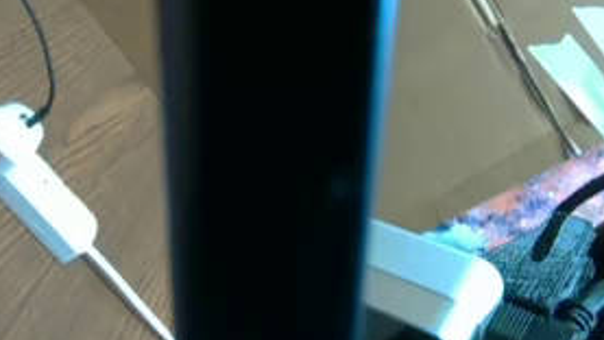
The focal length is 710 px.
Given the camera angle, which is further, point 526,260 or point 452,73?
point 452,73

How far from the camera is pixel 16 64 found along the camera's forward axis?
2.464 feet

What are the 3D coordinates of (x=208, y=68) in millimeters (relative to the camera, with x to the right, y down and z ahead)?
(-6, -6, 46)

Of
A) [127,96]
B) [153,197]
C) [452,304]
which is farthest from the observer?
[127,96]

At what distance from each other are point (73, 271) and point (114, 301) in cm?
5.6

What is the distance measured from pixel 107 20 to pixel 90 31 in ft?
0.14

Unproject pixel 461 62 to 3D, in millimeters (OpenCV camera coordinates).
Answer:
(207, -140, 949)

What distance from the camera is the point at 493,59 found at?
945mm

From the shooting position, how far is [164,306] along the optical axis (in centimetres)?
75.0

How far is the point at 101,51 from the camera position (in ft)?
3.03

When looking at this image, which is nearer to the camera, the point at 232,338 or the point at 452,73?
the point at 232,338

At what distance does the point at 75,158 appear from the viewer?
75.4 cm

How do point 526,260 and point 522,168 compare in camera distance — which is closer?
point 526,260

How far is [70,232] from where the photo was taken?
64.5cm

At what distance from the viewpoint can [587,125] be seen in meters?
0.97

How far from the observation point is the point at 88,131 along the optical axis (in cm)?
80.0

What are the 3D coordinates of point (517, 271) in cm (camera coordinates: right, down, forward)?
(4.8, 2.3, 16.2)

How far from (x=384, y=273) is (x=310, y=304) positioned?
10.9cm

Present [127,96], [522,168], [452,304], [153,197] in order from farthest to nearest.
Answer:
[522,168] → [127,96] → [153,197] → [452,304]

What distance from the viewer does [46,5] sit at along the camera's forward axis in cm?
86.8

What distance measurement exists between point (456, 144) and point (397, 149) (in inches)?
3.16

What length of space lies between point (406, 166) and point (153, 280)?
415 mm

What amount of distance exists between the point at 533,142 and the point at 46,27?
651mm
